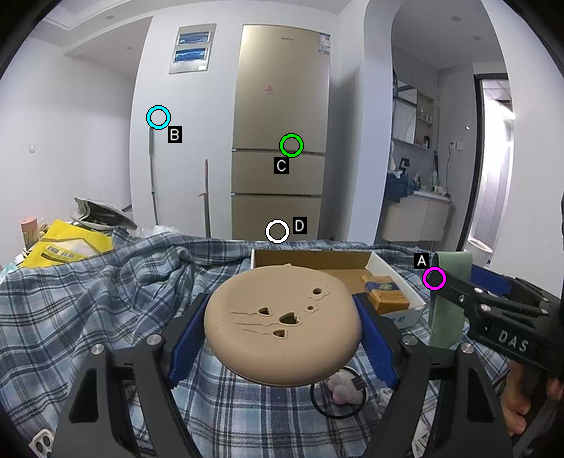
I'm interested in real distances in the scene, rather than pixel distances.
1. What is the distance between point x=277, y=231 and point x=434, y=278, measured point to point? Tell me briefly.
Around 115.7 centimeters, point to point.
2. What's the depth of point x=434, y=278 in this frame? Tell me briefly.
Roughly 13.6 centimeters from the viewpoint.
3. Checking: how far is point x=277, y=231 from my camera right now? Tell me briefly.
The depth is 128.2 centimeters.
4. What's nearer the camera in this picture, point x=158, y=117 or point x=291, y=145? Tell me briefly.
Point x=291, y=145.
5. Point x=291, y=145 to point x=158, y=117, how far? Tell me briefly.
It's about 113.4 centimeters.
